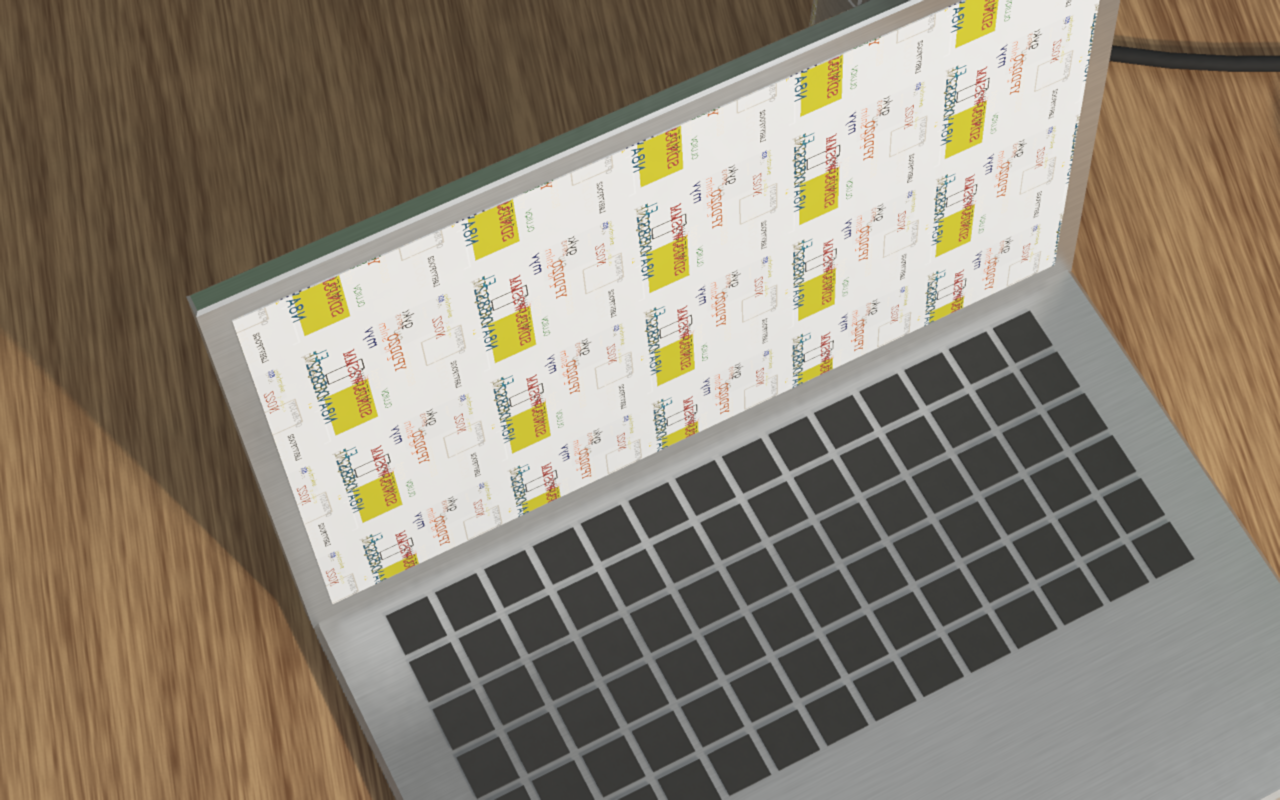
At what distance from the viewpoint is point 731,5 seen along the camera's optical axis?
927 millimetres

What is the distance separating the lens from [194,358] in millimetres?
856

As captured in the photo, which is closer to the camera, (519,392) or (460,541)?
(519,392)

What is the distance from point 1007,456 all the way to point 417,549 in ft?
0.704

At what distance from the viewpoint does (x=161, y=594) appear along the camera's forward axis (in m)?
0.816

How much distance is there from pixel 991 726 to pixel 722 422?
0.143m

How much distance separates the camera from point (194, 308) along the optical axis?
2.105 ft

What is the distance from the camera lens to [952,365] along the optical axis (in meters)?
0.846

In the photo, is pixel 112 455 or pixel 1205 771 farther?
pixel 112 455

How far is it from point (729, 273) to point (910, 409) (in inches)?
4.62

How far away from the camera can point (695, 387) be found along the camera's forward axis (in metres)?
0.799

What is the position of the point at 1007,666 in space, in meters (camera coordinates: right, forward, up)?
(0.127, 0.797, -0.092)

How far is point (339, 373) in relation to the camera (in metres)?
0.692

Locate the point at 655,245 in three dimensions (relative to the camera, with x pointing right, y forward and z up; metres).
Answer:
(0.005, 0.721, 0.048)

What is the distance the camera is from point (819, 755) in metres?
0.782

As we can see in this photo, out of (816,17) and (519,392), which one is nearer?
(519,392)

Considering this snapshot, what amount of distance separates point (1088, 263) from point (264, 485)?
0.339m

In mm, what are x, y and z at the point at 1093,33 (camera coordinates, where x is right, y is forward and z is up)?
(147, 747, 119)

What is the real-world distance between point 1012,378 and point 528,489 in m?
0.185

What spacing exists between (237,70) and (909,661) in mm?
354

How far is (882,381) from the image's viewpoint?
33.13 inches
